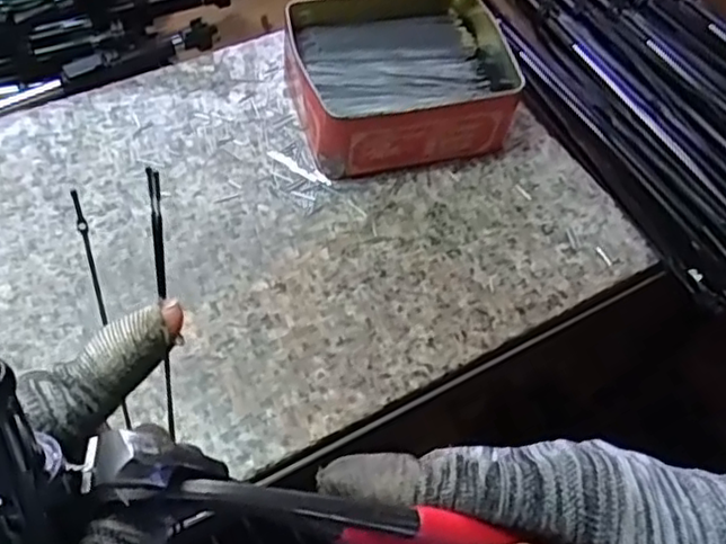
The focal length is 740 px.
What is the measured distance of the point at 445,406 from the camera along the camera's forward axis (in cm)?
100.5

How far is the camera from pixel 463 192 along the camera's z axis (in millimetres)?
432

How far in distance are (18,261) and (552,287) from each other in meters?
0.281

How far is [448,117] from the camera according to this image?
41.1cm

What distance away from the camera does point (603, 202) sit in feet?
1.440

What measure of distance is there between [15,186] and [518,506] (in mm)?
316

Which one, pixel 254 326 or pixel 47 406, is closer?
pixel 47 406

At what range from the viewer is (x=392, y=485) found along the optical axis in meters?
0.225

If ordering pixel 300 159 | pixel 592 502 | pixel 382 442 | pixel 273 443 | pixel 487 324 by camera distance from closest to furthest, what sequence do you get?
1. pixel 592 502
2. pixel 273 443
3. pixel 487 324
4. pixel 300 159
5. pixel 382 442

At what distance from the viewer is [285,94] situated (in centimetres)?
45.7

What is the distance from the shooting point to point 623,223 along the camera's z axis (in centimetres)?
43.0

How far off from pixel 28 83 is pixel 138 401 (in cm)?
22.9

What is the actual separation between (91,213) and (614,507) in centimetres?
29.8

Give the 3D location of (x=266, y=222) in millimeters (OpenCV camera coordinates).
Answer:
(-53, -27, 404)

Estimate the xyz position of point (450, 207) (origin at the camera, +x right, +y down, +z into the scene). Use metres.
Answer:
(0.050, -0.037, 0.425)

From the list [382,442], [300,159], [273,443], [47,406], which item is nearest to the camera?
[47,406]

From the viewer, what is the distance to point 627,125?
1.527ft

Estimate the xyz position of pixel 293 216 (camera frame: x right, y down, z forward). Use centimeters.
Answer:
(-3.9, -3.0, 40.7)

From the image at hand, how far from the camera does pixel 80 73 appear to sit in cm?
44.0

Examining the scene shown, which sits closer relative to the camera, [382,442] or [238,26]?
[238,26]

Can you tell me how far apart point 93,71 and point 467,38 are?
0.231 meters

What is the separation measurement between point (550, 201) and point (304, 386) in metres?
0.186
